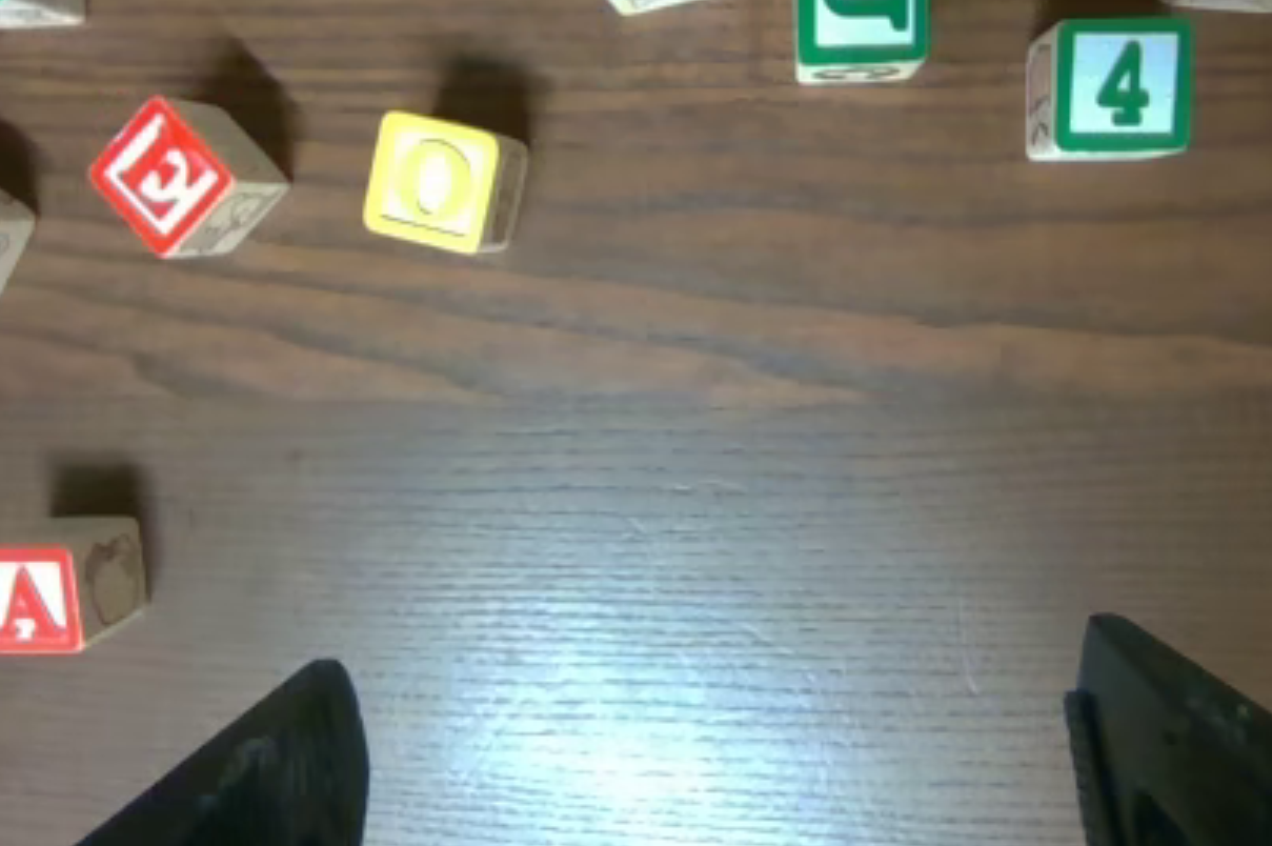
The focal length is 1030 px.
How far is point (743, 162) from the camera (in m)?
0.272
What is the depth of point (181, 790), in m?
0.070
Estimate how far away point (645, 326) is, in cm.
28.0
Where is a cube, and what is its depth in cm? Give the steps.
Location: (187, 181)
Edge pixels: (136, 229), (239, 127)
Size in pixels = sqrt((239 - 136)^2 + (229 - 127)^2) = 145 px
Physical size ≈ 3.8 cm
Distance = focal length * physical size / size in pixels = 1030 * 3.8 / 145 = 27.0 cm
